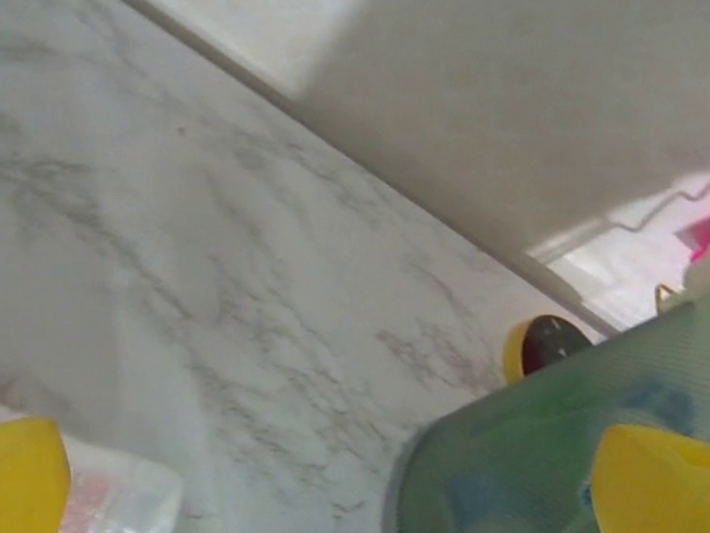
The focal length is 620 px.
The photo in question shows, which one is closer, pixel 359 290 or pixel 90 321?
pixel 90 321

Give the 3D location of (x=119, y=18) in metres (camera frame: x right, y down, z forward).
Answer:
(-0.196, -0.206, 0.500)

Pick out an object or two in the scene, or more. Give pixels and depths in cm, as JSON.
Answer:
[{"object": "red label", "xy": [83, 505], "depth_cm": 28.0}]

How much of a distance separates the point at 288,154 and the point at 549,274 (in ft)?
1.115

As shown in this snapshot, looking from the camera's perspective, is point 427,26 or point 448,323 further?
point 448,323

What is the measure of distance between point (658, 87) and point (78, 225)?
0.464 metres

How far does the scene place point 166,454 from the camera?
0.372 m

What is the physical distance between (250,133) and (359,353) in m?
0.211

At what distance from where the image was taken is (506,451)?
380 millimetres

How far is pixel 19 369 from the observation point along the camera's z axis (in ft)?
1.119

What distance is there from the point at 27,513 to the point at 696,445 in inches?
3.61

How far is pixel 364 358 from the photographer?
1.646 feet

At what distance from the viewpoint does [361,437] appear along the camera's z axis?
18.33 inches

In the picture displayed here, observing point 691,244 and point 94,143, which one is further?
point 691,244

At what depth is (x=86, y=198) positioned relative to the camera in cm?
41.3

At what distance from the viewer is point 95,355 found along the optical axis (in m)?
0.371

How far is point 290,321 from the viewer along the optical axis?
472mm

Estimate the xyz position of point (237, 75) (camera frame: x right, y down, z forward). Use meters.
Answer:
(-0.108, -0.176, 0.562)
